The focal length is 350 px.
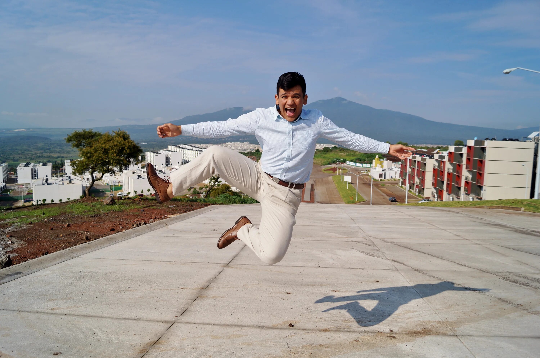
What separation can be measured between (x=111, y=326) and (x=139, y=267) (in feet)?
6.83

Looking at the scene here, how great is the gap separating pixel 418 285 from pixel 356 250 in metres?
1.97

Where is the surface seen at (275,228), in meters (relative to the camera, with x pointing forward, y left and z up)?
(3.73, -0.06, -0.52)

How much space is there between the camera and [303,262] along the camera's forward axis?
6.35 meters

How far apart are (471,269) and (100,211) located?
1129 centimetres

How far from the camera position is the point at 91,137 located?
76.5ft

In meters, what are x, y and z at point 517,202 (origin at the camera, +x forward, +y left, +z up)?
(15.07, -10.64, -0.99)

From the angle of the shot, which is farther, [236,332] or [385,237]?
[385,237]

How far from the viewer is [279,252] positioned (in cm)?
366

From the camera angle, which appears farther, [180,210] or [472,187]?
[472,187]

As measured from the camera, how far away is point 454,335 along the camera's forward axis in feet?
12.5

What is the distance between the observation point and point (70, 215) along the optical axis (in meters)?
11.5

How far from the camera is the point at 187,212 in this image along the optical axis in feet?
39.3

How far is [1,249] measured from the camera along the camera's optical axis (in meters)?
7.20

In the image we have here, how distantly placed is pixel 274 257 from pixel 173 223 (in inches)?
271

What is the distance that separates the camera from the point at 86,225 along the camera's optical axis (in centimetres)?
968

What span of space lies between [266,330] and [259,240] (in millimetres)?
974

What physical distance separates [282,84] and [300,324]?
266cm

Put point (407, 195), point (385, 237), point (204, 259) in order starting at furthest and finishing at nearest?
1. point (407, 195)
2. point (385, 237)
3. point (204, 259)

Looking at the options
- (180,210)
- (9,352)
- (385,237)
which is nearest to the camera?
(9,352)

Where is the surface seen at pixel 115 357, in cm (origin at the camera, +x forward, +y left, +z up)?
(324, 143, -165)

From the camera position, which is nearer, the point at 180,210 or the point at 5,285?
the point at 5,285

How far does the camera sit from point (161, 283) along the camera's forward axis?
5137mm
